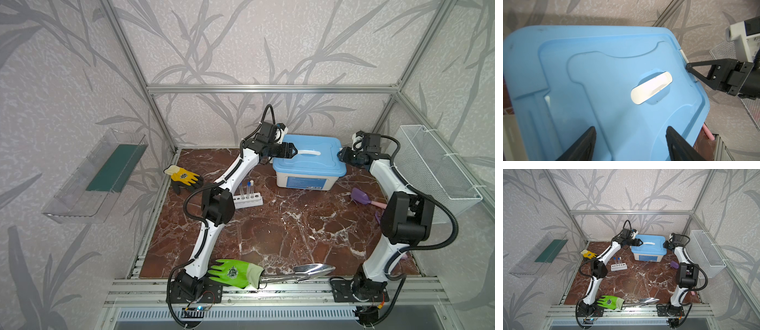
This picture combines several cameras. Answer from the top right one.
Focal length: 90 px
To be level with the blue lid seen at [600, 83], the gripper must still advance 4.2 cm.
To be level with the white handle seen at [651, 88], the gripper must still advance 7.2 cm.
Measured sideways from the fingers, the position of the white handle seen at [651, 88] is 3.8 cm to the right.
In the wrist view, the vertical jog that puts the tool tip in line with the blue lid seen at [600, 83] is 3.1 cm up.
Taken left-right from the claw, the blue lid seen at [600, 83] is located 3.8 cm to the left.
Looking through the wrist camera, the vertical separation between the gripper's forward line and the white handle seen at [651, 88] is 0.6 cm up.
